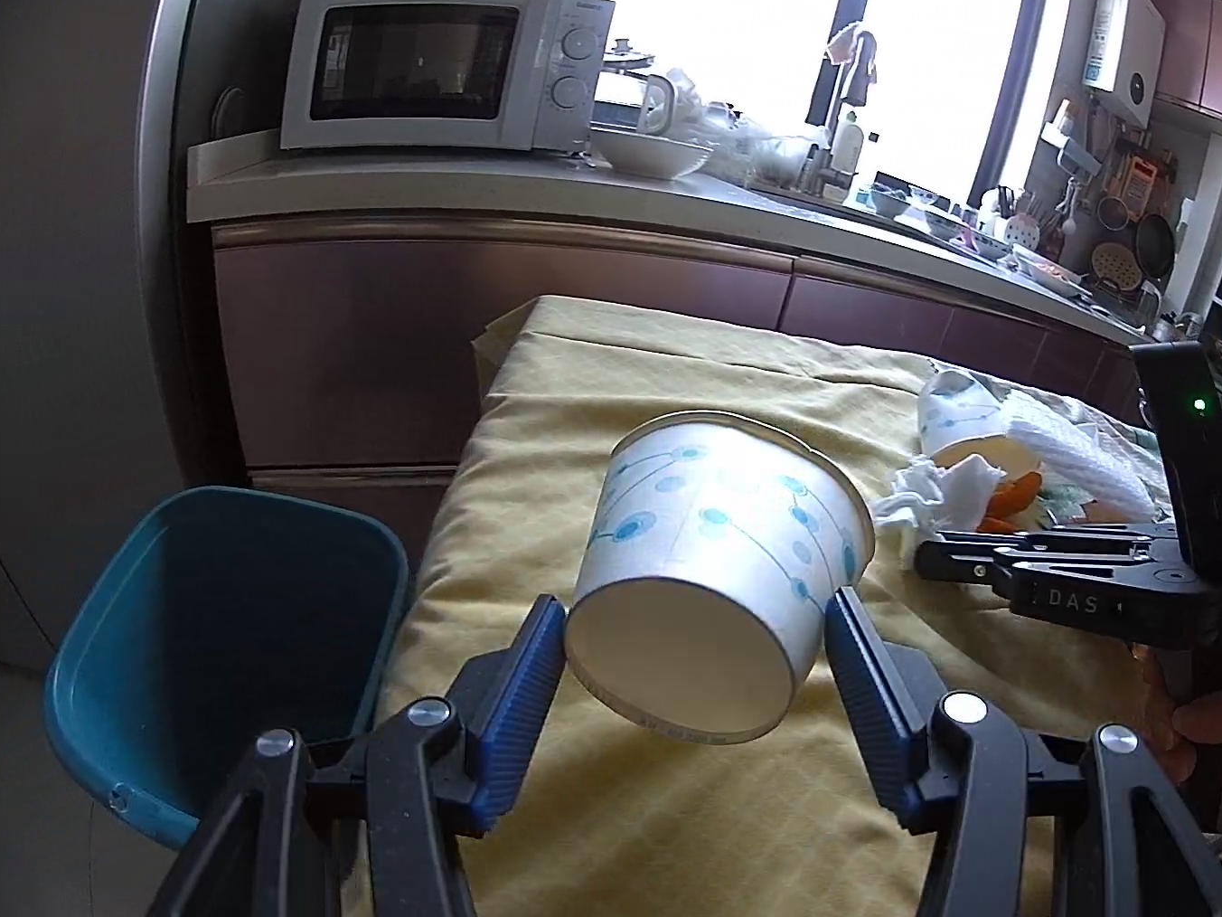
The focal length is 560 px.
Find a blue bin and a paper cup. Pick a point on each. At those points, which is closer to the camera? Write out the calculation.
Blue bin: pixel (243, 611), depth ~ 26.5 cm
Paper cup: pixel (725, 534), depth ~ 11.4 cm
Compare the depths: 11.4 < 26.5
Closer: paper cup
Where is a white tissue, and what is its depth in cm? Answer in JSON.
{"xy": [925, 501], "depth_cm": 26.9}
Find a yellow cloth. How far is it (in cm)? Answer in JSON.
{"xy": [660, 889], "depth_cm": 11.4}
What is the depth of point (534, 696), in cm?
9.6
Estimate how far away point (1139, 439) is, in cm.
54.8
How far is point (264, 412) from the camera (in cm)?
53.4
